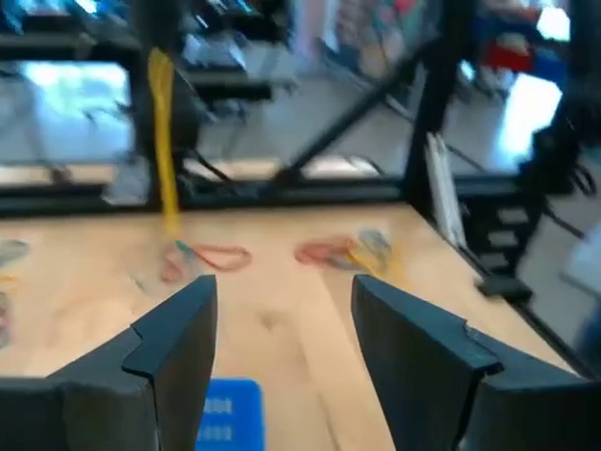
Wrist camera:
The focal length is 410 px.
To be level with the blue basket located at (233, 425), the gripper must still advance 116 millimeters.
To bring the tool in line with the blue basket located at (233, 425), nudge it left.
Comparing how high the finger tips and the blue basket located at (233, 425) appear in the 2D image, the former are higher.
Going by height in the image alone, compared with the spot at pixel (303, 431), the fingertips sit higher.
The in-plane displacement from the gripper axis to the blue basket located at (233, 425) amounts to 21 millimeters to the left and 163 millimeters down.
